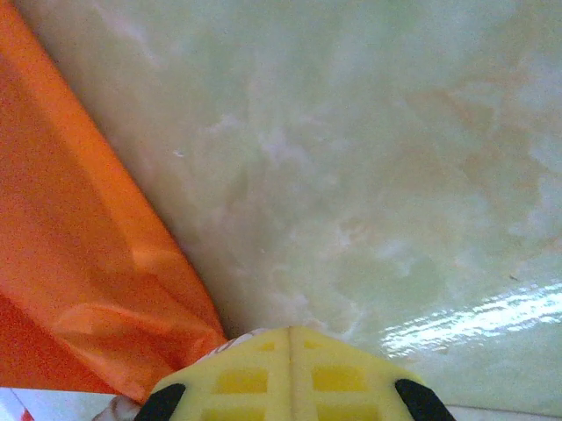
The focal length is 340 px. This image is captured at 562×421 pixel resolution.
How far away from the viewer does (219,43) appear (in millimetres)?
118

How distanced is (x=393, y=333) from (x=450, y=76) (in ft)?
0.295

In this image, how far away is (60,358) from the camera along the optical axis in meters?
0.135

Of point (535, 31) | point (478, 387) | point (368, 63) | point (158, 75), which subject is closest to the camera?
point (535, 31)

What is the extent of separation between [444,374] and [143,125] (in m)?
0.159

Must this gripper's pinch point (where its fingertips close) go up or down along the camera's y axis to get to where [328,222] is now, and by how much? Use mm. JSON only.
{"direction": "up", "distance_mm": 32}

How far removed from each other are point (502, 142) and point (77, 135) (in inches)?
6.35

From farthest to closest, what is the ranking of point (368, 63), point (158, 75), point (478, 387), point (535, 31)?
1. point (158, 75)
2. point (478, 387)
3. point (368, 63)
4. point (535, 31)

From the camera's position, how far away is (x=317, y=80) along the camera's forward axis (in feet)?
0.346

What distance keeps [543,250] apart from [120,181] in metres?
0.163

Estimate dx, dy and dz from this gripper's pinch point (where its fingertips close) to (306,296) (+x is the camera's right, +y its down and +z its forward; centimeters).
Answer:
(0.8, -0.1, 5.0)

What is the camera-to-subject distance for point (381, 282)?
0.121m

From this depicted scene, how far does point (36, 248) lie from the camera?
124 mm

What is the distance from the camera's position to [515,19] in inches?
3.03

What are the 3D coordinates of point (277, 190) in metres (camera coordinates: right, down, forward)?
(-0.002, -0.008, 0.130)

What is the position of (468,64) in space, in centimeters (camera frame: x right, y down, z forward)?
(4.6, -3.7, 8.5)

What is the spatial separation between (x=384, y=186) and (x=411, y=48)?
40mm

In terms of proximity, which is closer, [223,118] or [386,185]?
[386,185]

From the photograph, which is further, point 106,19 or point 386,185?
point 106,19

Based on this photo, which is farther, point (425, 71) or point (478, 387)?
point (478, 387)

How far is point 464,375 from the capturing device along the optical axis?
0.118 m

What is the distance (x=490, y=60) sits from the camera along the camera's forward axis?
0.269ft

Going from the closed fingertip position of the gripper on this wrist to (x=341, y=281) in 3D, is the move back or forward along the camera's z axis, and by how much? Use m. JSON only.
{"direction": "forward", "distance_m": 0.037}

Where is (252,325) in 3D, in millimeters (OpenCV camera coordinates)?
(-15, 57, 169)

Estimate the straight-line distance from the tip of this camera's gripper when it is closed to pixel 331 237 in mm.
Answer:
45

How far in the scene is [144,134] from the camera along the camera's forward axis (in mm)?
156
